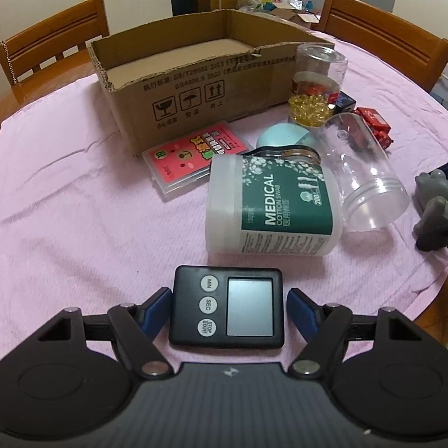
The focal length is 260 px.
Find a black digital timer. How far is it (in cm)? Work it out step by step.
Pixel: (221, 307)
Endpoints: (171, 305), (283, 309)
Span in pixels = sqrt((283 - 171)^2 + (309 - 305)^2) = 112 px
Real span ≈ 6.3 cm
Distance from the camera = focal length * real span / span in pixels = 260 * 6.3 / 112 = 14.6 cm
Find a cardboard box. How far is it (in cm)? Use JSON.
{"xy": [173, 77], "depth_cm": 16.9}
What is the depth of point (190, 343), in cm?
13.0
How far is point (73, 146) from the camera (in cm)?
23.1
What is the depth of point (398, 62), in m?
0.406
